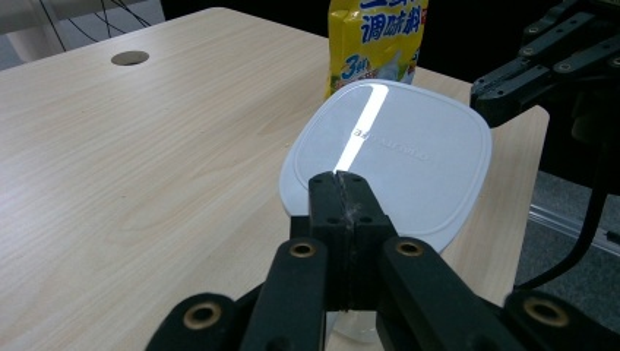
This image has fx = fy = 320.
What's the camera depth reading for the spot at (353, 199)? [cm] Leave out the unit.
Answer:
9.1
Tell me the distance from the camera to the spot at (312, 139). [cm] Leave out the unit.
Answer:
13.9
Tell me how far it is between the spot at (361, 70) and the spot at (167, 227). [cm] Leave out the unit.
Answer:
20.2
